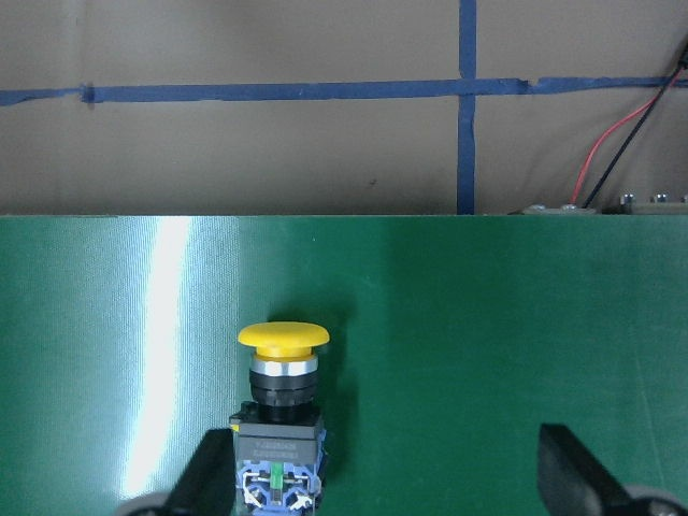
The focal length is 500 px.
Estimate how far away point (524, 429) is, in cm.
22.5
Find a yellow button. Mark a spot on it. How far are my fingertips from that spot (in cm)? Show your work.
Where the fingertips would meet: pixel (382, 438), depth ≈ 16.0 cm
Yellow button: pixel (290, 341), depth ≈ 20.9 cm
Forward = object depth − fingertip depth = 20.9 − 16.0 = 4.9 cm
Right of the fingertips ≈ -3.5 cm
Down from the fingertips ≈ -2.3 cm
Total distance = √(forward² + right² + down²) = √(4.9² + (-3.5)² + (-2.3)²) = 6.4 cm
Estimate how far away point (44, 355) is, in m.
0.242
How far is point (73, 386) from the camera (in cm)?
24.0
